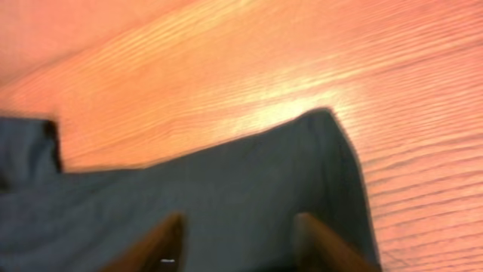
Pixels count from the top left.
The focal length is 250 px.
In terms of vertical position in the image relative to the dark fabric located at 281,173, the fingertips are further down.
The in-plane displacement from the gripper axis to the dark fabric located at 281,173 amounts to 4 centimeters right and 7 centimeters down.
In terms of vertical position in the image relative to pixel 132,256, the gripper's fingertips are further up.
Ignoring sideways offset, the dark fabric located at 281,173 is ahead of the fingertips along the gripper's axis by 15 centimeters.
